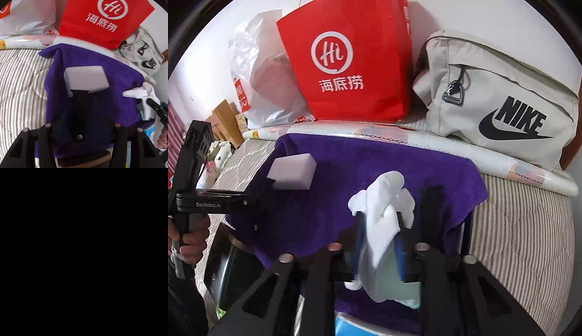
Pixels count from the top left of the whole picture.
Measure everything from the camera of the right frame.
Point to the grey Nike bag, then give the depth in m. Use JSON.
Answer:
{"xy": [496, 103], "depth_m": 0.159}

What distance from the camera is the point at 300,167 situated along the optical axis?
21.3cm

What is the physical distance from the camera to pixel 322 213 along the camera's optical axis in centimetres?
20.4

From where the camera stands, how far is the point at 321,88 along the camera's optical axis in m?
0.27

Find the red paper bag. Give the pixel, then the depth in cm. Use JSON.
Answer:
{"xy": [349, 59], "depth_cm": 20.8}

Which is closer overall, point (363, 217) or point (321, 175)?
point (363, 217)

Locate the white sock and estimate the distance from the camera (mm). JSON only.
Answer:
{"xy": [384, 204], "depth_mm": 115}

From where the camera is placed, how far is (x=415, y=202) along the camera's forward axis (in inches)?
7.73

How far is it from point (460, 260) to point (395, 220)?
0.05 m

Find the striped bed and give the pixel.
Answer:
(525, 232)

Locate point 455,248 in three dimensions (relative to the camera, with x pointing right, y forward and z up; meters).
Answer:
(0.084, 0.145, -0.078)

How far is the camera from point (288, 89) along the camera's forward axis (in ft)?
0.97

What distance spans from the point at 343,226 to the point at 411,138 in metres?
0.15

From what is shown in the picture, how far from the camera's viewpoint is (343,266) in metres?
0.07

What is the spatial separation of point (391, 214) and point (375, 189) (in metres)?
0.03

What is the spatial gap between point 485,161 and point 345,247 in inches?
8.43

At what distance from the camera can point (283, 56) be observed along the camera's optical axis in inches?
9.60

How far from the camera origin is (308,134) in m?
0.26

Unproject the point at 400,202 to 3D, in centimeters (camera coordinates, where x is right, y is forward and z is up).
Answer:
(1.8, 12.7, -2.2)

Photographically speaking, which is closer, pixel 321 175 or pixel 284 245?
pixel 284 245
